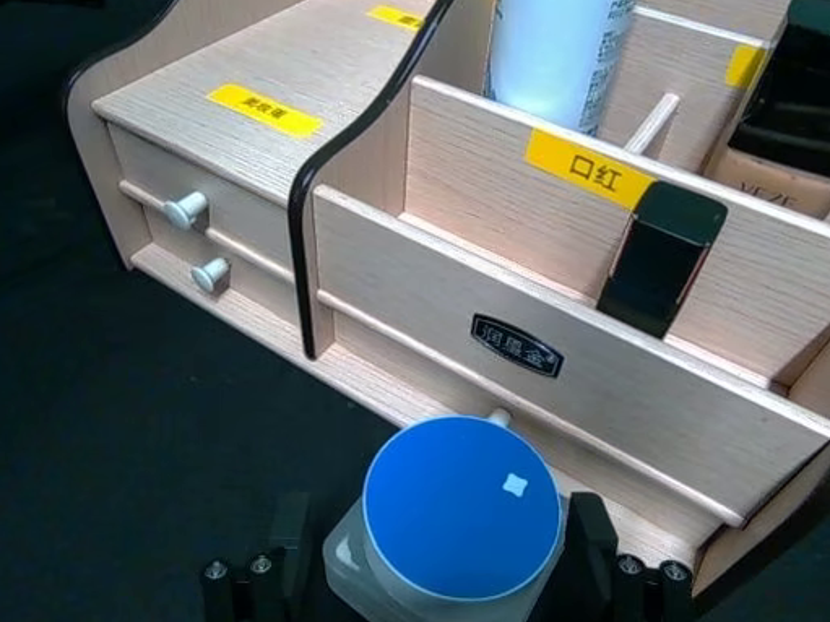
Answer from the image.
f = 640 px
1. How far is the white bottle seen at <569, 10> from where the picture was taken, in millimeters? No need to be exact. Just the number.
189
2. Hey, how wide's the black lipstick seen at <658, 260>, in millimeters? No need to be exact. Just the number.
19
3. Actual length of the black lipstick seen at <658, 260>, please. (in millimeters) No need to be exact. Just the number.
38
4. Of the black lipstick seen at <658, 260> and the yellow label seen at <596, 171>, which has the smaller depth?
black lipstick
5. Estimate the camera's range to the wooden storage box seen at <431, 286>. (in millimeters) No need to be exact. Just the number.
200
